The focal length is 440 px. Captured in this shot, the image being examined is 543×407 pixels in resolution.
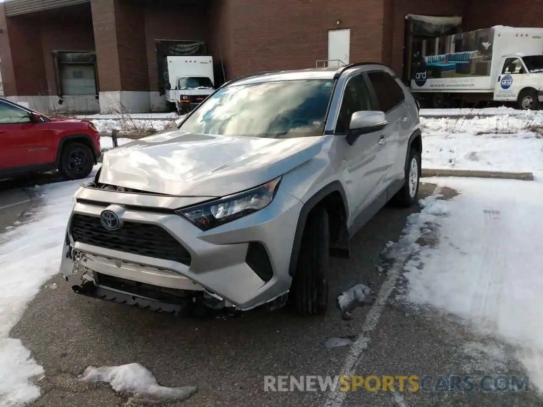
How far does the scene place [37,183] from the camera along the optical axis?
27.7ft

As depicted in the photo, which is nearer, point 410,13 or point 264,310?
point 264,310

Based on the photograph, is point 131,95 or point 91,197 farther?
point 131,95

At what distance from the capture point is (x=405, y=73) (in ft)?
83.4

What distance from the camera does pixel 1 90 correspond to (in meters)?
35.7

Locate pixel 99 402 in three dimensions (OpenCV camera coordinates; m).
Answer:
(-0.98, 1.13, 2.51)

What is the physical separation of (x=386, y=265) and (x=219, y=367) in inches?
79.8

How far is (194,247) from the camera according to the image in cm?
256

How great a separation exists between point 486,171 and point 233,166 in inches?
234

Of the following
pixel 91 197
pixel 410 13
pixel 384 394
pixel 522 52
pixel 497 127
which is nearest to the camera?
pixel 384 394

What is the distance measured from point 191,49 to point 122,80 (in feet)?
18.2

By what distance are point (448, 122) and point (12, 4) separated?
34.2 m

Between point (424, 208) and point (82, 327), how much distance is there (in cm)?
436

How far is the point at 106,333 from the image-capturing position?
322cm

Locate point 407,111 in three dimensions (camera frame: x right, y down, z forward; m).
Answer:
(1.69, -1.15, 5.53)

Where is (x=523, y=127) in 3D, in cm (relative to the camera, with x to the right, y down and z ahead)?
(602, -181, 1056)

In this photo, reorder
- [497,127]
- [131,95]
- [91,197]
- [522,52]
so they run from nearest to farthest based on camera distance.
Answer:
[91,197], [497,127], [522,52], [131,95]

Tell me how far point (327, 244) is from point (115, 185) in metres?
1.52

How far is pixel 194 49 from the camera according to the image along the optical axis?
32.1 meters

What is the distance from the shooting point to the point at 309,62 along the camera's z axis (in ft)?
83.0

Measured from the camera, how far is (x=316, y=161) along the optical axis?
10.5 feet

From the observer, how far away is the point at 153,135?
4102 mm
